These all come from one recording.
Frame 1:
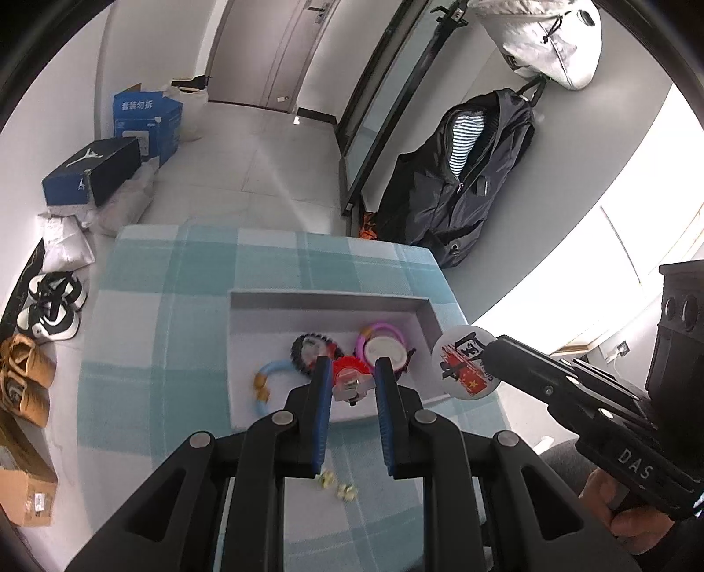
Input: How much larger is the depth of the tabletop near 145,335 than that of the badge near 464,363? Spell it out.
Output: Five centimetres
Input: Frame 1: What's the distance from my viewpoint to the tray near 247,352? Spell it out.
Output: Twenty-two centimetres
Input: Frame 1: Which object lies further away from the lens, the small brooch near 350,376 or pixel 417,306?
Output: Pixel 417,306
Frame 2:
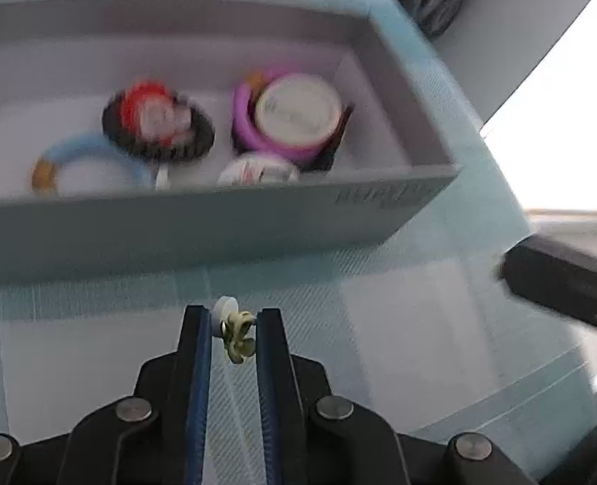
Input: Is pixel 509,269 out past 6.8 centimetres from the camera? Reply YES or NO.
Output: YES
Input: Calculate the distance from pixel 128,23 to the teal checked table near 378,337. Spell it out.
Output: Eighteen centimetres
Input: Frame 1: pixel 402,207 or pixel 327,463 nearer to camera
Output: Pixel 327,463
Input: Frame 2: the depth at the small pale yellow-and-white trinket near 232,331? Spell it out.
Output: Twelve centimetres
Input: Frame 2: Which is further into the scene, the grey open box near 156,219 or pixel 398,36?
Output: Pixel 398,36
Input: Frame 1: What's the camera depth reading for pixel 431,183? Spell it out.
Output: Forty-six centimetres
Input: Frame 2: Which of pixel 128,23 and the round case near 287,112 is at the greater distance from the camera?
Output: The round case near 287,112
